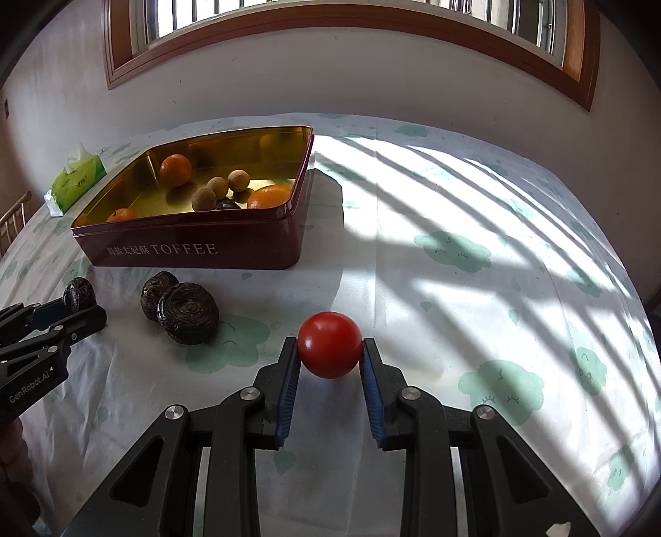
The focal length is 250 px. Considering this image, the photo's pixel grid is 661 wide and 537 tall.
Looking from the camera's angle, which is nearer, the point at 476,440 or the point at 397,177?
the point at 476,440

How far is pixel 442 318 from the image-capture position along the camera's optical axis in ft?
0.501

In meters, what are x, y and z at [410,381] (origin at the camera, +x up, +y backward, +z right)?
(-0.055, -0.127, 0.045)

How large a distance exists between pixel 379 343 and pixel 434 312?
0.045 metres

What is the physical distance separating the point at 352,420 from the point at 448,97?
0.662 meters

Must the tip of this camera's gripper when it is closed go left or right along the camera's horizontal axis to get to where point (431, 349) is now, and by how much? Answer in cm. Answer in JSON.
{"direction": "right", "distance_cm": 6.0}

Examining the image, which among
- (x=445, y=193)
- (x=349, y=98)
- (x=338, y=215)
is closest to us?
(x=338, y=215)

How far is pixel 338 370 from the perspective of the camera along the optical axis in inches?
4.11

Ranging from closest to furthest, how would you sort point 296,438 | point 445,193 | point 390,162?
point 296,438, point 445,193, point 390,162

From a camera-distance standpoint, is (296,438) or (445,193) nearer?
(296,438)

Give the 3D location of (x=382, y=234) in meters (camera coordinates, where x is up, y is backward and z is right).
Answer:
(0.038, -0.203, 0.044)

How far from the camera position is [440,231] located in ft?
0.686

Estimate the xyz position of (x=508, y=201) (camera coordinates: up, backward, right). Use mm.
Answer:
(103, -259, 234)

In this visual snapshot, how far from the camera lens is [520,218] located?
0.773ft

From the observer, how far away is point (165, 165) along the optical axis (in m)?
0.233

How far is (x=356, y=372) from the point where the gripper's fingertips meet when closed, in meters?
0.019

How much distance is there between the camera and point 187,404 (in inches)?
4.49

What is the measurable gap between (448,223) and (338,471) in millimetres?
218

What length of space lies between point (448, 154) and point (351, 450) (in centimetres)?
41.1

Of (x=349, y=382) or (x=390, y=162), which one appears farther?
(x=390, y=162)

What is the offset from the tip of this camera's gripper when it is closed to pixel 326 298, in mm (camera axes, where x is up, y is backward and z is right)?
(25, -33, -2)

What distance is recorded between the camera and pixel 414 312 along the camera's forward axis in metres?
0.155

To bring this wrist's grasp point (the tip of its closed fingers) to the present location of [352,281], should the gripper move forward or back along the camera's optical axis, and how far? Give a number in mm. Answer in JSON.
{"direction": "forward", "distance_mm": 42}

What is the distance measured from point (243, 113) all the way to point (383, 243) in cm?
62.6

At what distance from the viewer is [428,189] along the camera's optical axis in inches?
10.10

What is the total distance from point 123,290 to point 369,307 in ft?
0.648

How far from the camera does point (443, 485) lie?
0.038m
